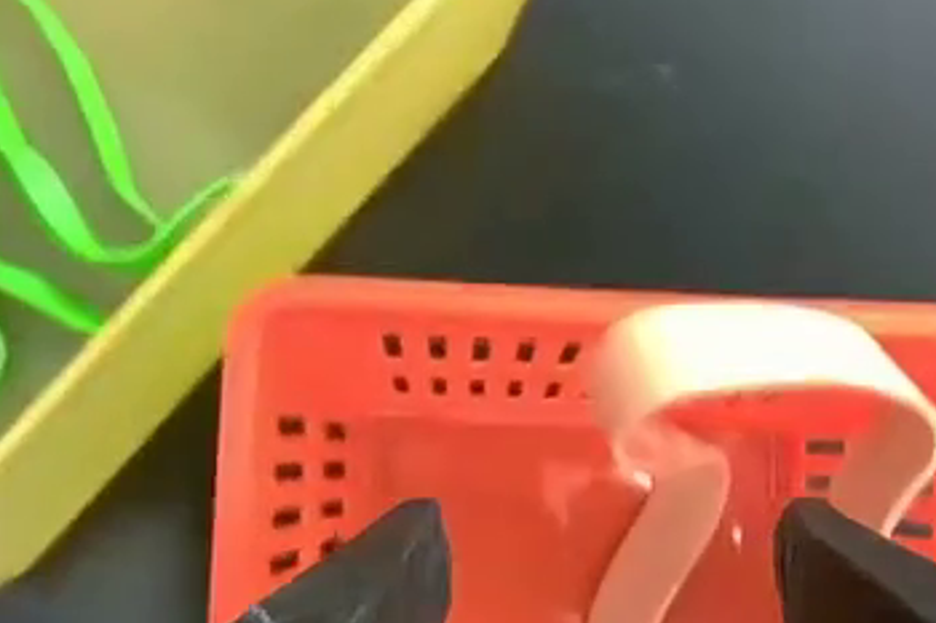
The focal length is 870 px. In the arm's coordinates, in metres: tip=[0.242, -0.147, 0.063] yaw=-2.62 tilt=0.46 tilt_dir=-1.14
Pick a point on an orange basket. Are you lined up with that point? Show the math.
Orange basket: pixel (402, 383)
Going straight down, the gripper lands at: (581, 525)
Error right in the image ~ -0.033 m
Error up in the image ~ 0.026 m
Image right, in the arm's axes = (cos(yaw), sin(yaw)) = (cos(-2.62), sin(-2.62)) = (-0.867, -0.498)
Image up, in the arm's axes = (-sin(yaw), cos(yaw)) = (0.498, -0.867)
Move = error right * image right + error up * image up = -0.033 * (-0.867, -0.498) + 0.026 * (0.498, -0.867) = (0.042, -0.006) m
Goal = tip + move = (0.242, -0.147) + (0.042, -0.006) = (0.284, -0.153) m
Distance to move = sqrt(0.042**2 + (-0.006)**2) = 0.042 m
Lined up (within 0.02 m)? 0.042 >= 0.02, so no
